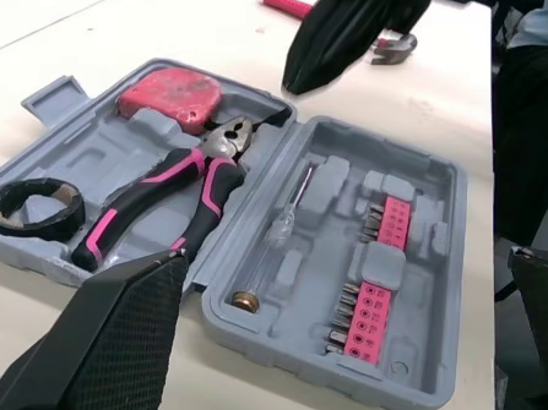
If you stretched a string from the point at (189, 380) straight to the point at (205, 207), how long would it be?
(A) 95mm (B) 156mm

A

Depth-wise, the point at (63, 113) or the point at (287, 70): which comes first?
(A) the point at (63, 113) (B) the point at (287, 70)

B

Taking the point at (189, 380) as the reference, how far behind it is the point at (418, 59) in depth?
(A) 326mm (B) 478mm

A

